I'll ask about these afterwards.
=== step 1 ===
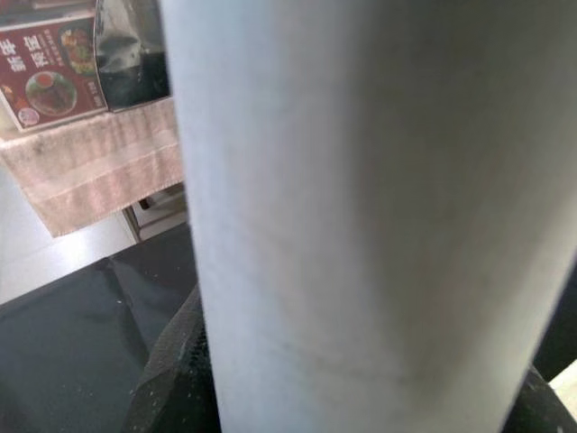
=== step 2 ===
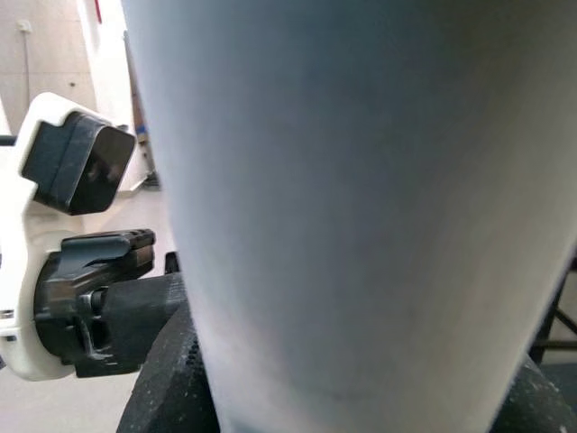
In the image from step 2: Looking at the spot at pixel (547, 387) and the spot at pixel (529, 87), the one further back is the spot at pixel (547, 387).
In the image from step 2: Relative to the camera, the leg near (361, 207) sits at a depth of 45 mm.
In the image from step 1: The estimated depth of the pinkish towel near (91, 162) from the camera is 751 mm.
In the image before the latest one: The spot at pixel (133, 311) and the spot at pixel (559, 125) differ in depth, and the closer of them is the spot at pixel (559, 125).
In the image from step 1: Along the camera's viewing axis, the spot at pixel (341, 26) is 38 mm out.
